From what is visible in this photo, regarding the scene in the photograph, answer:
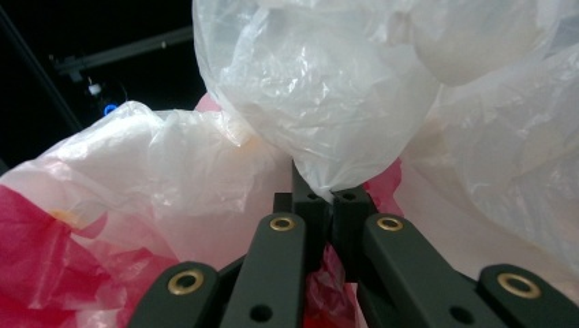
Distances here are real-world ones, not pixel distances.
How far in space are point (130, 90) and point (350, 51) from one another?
1347mm

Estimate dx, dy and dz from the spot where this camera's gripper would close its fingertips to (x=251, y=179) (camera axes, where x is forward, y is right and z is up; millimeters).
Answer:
(36, -27, -1)

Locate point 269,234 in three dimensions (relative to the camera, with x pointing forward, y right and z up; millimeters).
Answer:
(75, -5, -18)

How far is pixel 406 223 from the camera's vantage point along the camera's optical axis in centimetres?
8.0

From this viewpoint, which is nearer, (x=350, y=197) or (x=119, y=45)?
(x=350, y=197)

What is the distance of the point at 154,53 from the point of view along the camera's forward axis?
46.74 inches

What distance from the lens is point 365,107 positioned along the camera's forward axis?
93mm

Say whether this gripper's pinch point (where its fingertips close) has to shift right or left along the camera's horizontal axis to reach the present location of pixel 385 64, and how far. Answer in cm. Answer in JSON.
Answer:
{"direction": "right", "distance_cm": 2.2}

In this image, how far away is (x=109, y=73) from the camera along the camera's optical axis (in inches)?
46.32

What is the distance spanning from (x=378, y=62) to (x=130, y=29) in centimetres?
130.1

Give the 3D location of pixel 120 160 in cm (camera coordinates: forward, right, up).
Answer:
(14.8, -8.4, 0.2)

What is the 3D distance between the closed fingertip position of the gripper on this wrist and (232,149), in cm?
5.4

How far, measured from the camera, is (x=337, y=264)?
8.8 centimetres

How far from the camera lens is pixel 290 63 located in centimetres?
10.2

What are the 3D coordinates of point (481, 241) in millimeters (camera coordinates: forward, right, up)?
(174, 114, -46)

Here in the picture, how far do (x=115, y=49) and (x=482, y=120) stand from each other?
1.323 m

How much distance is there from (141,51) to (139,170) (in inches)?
48.03

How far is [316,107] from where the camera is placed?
0.095 meters

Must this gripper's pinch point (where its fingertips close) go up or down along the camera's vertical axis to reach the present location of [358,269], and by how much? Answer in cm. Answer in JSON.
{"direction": "down", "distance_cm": 2.5}

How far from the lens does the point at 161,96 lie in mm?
1273

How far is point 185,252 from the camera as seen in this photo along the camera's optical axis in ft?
0.465

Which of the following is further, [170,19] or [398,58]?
[170,19]

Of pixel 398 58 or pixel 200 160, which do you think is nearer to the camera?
pixel 398 58

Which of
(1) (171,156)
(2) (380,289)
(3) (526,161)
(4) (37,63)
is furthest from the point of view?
(4) (37,63)

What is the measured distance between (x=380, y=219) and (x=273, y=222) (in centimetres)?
2.9

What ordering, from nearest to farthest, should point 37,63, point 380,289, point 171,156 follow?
1. point 380,289
2. point 171,156
3. point 37,63
